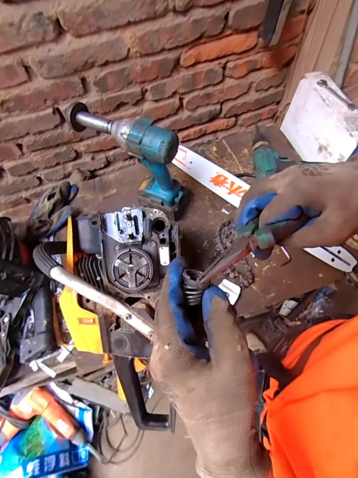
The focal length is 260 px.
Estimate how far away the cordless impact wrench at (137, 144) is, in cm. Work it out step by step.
Opposite edges: (75, 102), (180, 217)
Physical size across the view: about 34.5 cm
Apparent size = sqrt((180 - 75)^2 + (217 - 102)^2) = 156 px
Distance = focal length * physical size / apparent size = 260 * 34.5 / 156 = 57.5 cm
